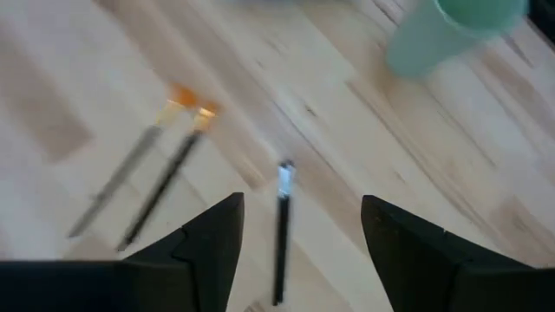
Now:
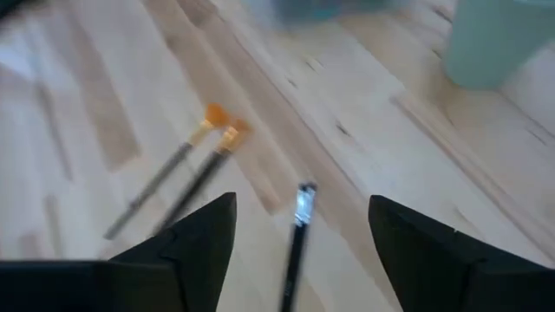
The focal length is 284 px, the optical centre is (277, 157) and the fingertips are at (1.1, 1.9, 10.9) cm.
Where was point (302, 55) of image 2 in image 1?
[264, 34]
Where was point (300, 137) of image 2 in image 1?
[273, 117]
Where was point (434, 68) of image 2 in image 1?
[377, 56]
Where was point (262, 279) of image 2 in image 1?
[256, 249]
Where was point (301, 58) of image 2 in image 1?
[264, 38]
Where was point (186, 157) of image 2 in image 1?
[154, 141]
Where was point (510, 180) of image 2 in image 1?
[429, 150]
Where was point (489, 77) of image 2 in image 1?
[418, 69]
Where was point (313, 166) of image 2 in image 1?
[287, 144]
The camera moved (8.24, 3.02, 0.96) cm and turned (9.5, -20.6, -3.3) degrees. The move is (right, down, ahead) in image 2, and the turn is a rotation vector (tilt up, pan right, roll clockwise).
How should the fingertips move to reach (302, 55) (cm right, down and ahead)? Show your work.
In image 1: (264, 34)
Lens distortion: small
Corrected for the turn = (264, 34) rotated by (-9.5, 20.6, 3.3) degrees = (373, 85)
Parallax in x = 373 - 302 = 71 px
Pixels from centre = 373 - 277 = 96 px
Depth = (focal length × move right - pixels from centre × move ahead) / parallax = (284 × 8.24 - 96 × 0.96) / 71 = (2340.16 - 92.16) / 71 = 2248 / 71 = 31.7 cm
Right of the camera = (x - centre x) × depth / focal length = (302 - 277) × 31.7 / 284 = 2.8 cm
Down from the camera = (y - centre y) × depth / focal length = (55 - 157) × 31.7 / 284 = -11.4 cm
From the fingertips = (right, down, depth) - fingertips = (2.8, -11.4, 31.7) - (1.1, 1.9, 10.9) = (1.7, -13.3, 20.8) cm
Would the fingertips close on that exact spot? no
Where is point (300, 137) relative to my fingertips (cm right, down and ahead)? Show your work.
In image 1: (273, 117)
Lens distortion: small
Corrected for the turn = (273, 117) rotated by (-9.5, 20.6, 3.3) degrees = (380, 167)
Parallax in x = 380 - 300 = 80 px
Pixels from centre = 380 - 277 = 103 px
Depth = (focal length × move right - pixels from centre × move ahead) / parallax = (284 × 8.24 - 103 × 0.96) / 80 = (2340.16 - 98.88) / 80 = 2241.28 / 80 = 28.0 cm
Right of the camera = (x - centre x) × depth / focal length = (300 - 277) × 28.0 / 284 = 2.3 cm
Down from the camera = (y - centre y) × depth / focal length = (137 - 157) × 28.0 / 284 = -2.0 cm
From the fingertips = (right, down, depth) - fingertips = (2.3, -2.0, 28.0) - (1.1, 1.9, 10.9) = (1.2, -3.9, 17.1) cm
Would the fingertips close on that exact spot? no
